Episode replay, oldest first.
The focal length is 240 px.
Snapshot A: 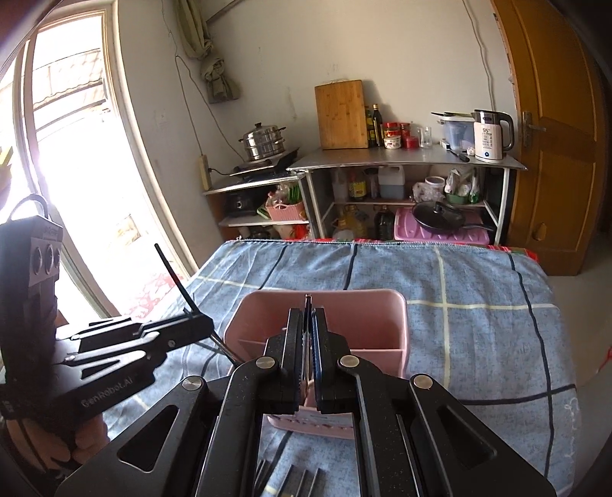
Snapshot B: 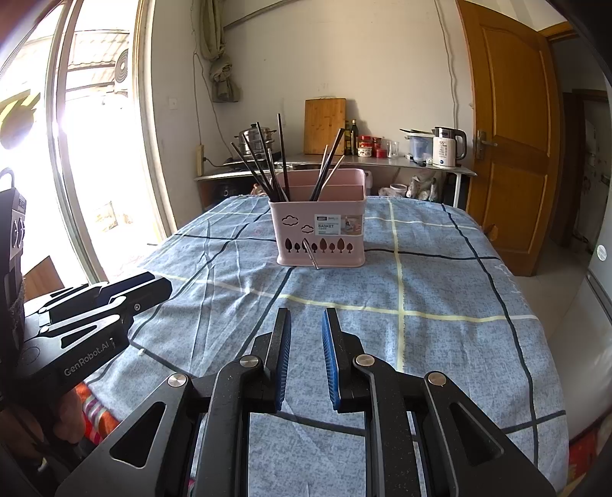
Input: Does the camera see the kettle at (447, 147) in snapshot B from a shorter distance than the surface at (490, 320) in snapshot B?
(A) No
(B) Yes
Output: A
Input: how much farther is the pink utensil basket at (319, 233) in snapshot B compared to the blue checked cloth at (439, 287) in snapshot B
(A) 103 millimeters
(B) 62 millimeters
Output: B
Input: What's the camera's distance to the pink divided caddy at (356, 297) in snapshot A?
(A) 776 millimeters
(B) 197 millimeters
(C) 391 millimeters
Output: B
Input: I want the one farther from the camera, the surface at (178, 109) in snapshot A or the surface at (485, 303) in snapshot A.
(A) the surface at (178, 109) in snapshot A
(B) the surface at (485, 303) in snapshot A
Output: A
